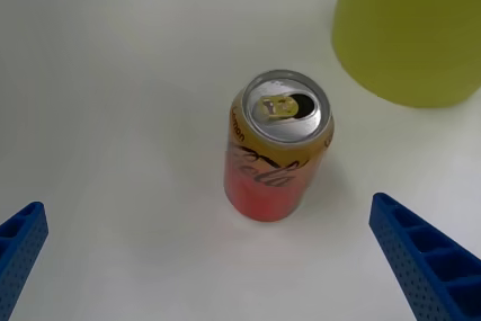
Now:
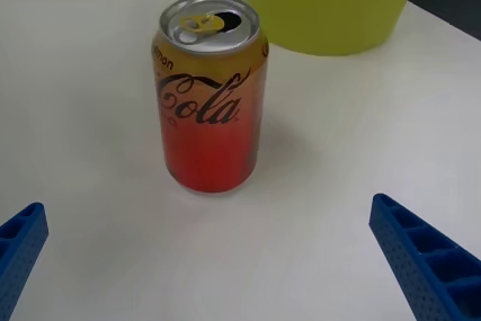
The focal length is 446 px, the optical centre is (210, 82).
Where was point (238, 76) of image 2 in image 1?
[297, 163]
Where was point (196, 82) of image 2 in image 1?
[260, 159]
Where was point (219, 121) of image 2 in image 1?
[273, 184]
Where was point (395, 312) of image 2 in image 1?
out of view
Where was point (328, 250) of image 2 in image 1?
[341, 300]
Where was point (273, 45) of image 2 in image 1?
[351, 78]
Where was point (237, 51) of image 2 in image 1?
[301, 144]
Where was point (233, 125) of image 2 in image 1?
[285, 189]
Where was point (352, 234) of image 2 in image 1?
[367, 292]
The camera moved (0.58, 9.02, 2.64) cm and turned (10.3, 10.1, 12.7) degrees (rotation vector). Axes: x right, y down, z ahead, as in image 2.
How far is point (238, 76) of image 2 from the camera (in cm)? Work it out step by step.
In image 1: (297, 163)
Lens distortion: small
Corrected for the turn = (297, 163) rotated by (-10.3, -10.1, -12.7) degrees = (245, 233)
Parallax in y = 233 − 76 = 157 px
Pixels from centre = 233 − 82 = 151 px
Depth = (focal length × move down − pixels from centre × move ahead) / parallax = (446 × 9.02 − 151 × 2.64) / 157 = (4022.92 − 398.64) / 157 = 3624.28 / 157 = 23.1 cm
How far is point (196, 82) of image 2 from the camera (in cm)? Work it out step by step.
In image 1: (260, 159)
Lens distortion: small
Corrected for the turn = (260, 159) rotated by (-10.3, -10.1, -12.7) degrees = (208, 239)
Parallax in y = 239 − 82 = 157 px
Pixels from centre = 239 − 82 = 157 px
Depth = (focal length × move down − pixels from centre × move ahead) / parallax = (446 × 9.02 − 157 × 2.64) / 157 = (4022.92 − 414.48) / 157 = 3608.44 / 157 = 23.0 cm
